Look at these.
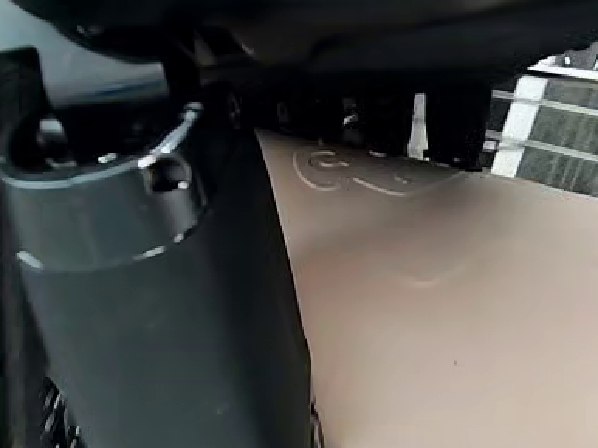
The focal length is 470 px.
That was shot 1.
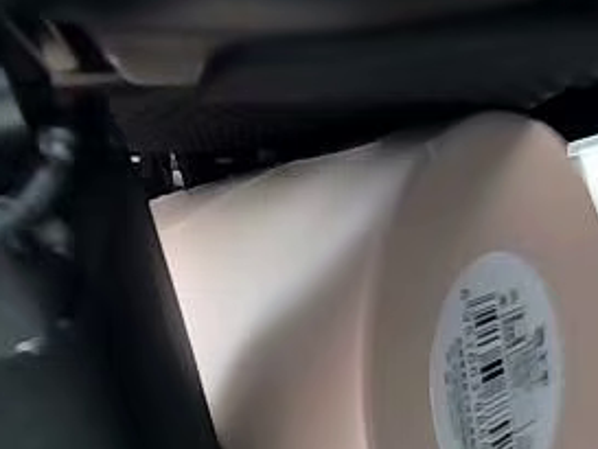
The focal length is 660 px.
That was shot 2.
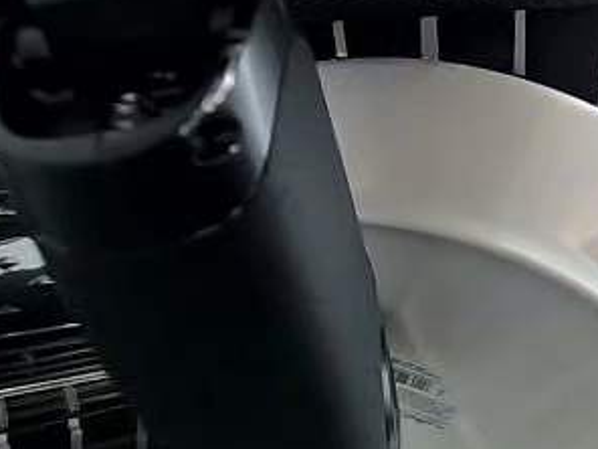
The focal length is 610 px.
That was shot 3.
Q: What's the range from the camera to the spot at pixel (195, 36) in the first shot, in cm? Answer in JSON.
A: {"estimate_cm": 5.6}
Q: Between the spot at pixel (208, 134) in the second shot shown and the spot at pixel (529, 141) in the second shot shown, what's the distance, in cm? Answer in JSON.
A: {"estimate_cm": 4.5}
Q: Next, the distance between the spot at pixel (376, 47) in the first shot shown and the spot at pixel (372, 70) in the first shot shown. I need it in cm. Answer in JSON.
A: {"estimate_cm": 0.9}
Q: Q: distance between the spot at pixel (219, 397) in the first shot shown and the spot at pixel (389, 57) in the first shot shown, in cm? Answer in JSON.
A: {"estimate_cm": 5.1}
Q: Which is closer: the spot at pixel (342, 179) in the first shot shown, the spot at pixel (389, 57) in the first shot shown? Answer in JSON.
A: {"estimate": "spot at pixel (389, 57) in the first shot shown"}
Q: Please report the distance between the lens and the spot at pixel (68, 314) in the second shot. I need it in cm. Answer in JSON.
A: {"estimate_cm": 5.2}
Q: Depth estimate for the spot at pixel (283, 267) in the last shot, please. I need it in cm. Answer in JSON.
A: {"estimate_cm": 6.3}
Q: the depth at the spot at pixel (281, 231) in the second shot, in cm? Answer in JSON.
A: {"estimate_cm": 8.6}
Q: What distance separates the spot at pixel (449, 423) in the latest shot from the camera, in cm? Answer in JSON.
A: {"estimate_cm": 12.6}
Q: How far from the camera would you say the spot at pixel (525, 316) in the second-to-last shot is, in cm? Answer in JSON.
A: {"estimate_cm": 9.2}
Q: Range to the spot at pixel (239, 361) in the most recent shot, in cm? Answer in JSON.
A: {"estimate_cm": 6.9}
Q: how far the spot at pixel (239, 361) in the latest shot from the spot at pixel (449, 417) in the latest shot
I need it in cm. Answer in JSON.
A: {"estimate_cm": 7.2}
